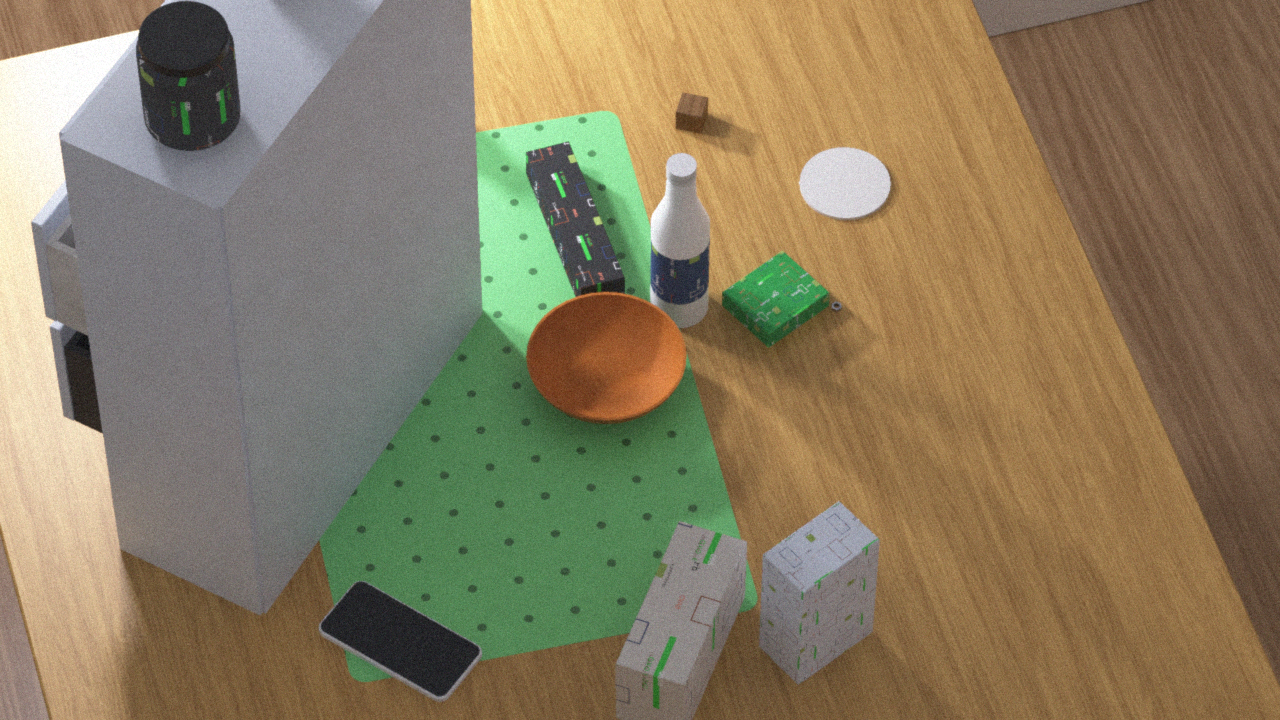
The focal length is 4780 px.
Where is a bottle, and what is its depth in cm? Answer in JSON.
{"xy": [680, 247], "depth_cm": 484.0}
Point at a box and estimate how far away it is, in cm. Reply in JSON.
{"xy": [573, 220], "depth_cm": 498.4}
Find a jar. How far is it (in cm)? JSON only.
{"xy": [188, 76], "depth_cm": 417.4}
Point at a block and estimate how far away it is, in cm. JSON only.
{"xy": [691, 113], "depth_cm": 508.5}
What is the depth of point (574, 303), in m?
4.92
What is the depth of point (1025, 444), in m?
4.86
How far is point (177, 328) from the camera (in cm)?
440.4
